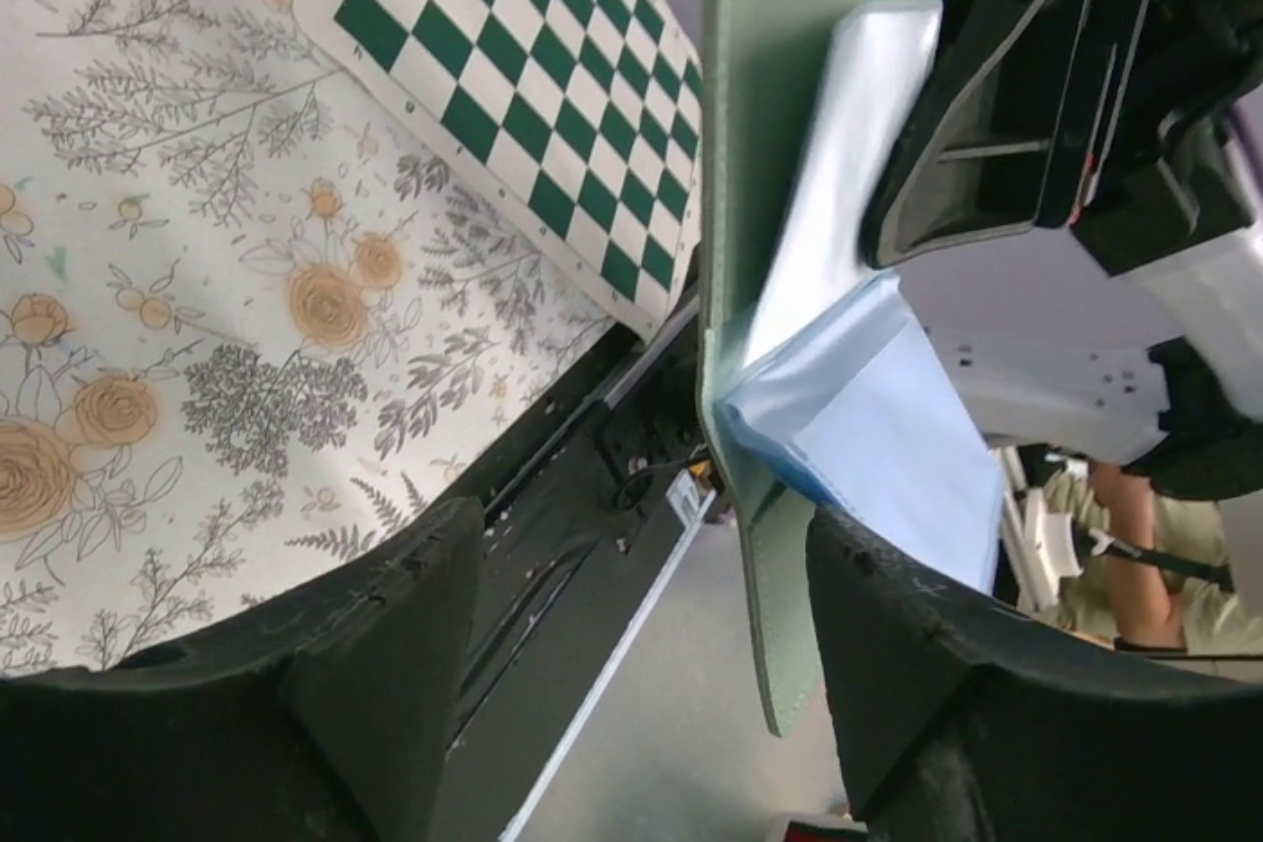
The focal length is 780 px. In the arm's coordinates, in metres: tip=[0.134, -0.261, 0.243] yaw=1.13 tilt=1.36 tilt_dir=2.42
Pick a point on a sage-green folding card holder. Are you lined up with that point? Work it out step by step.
Sage-green folding card holder: pixel (772, 13)
Where the gripper would land if lowered straight down: (138, 597)
Gap right in the picture ≈ -0.028 m, ignoring height (the point only appears right of the landing spot because of the viewpoint)
Gap up in the picture ≈ 0.070 m
Picture right, in the arm's axes = (cos(yaw), sin(yaw)) = (cos(1.13), sin(1.13)) = (0.427, 0.904)
Picture up, in the arm's axes = (-sin(yaw), cos(yaw)) = (-0.904, 0.427)
Move = gap right × picture right + gap up × picture up = -0.028 × (0.427, 0.904) + 0.070 × (-0.904, 0.427) = (-0.075, 0.005) m
Target = tip + move = (0.134, -0.261) + (-0.075, 0.005) = (0.059, -0.256) m
Length of the move = √((-0.075)² + 0.005²) = 0.075 m
Lined up (within 0.02 m)? 0.075 ≥ 0.02, so no
